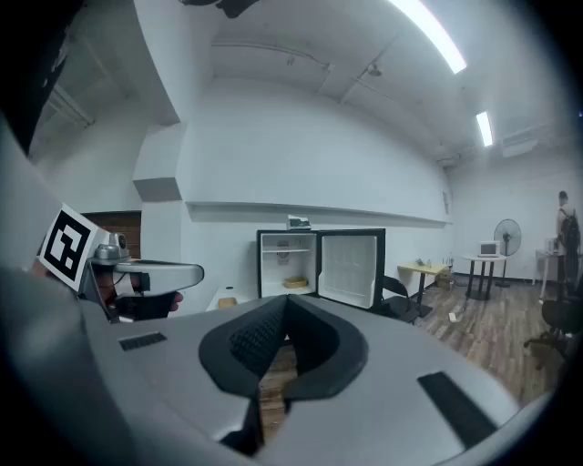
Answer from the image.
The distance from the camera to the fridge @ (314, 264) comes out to 94.6 centimeters.
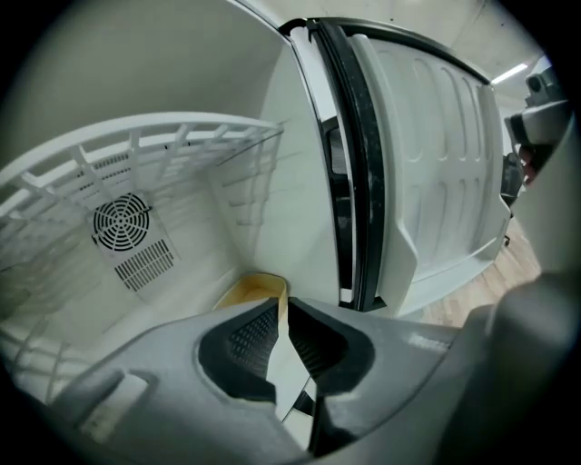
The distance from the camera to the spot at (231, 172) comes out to 20.6 centimeters.
